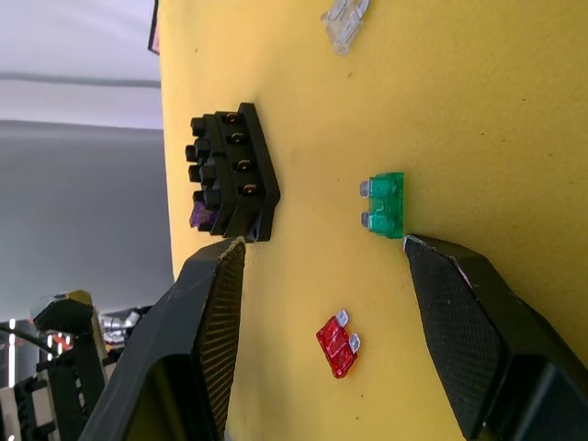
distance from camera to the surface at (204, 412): 6.2 cm
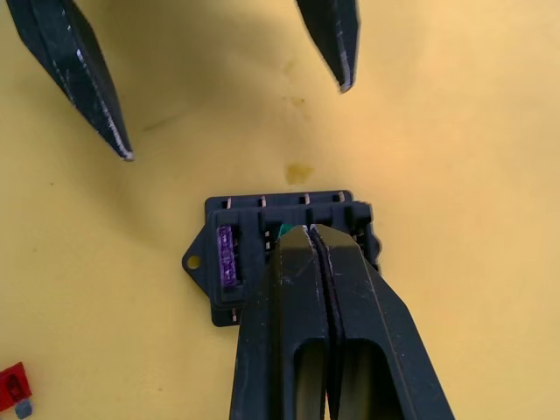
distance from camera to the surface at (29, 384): 12.1 cm
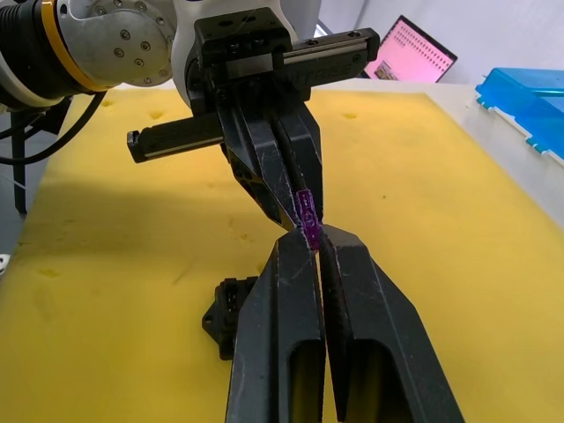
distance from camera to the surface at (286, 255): 7.7 cm
